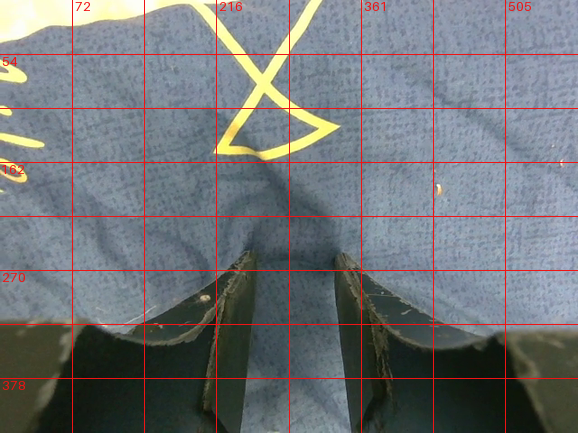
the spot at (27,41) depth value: 13 centimeters
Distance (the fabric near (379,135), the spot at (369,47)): 3 centimeters
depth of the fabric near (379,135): 14 centimeters
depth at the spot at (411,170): 14 centimeters
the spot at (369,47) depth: 13 centimeters
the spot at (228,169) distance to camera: 14 centimeters
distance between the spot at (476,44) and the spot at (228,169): 11 centimeters
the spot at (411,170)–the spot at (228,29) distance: 9 centimeters
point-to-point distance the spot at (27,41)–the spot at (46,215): 6 centimeters
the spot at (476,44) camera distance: 14 centimeters
